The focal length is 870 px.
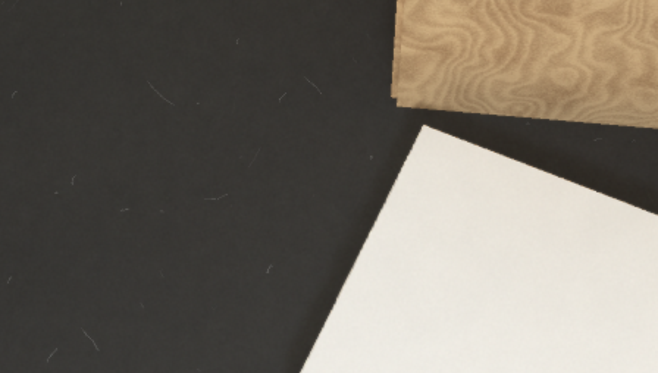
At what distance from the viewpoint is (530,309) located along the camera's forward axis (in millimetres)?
379

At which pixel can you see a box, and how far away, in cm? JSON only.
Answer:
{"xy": [558, 356], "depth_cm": 36.9}

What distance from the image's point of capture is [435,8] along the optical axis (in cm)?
39.1

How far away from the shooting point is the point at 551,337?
373 millimetres

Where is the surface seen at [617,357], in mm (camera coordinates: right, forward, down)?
(123, 368, 73)

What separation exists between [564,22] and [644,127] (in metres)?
0.10

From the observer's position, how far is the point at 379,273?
0.39m

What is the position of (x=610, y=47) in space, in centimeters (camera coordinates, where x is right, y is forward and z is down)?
(13.0, 40.0, -6.4)

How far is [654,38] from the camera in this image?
0.39 metres

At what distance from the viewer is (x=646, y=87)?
424 millimetres

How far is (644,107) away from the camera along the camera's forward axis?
44.0 centimetres

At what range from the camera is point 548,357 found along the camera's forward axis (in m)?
0.37
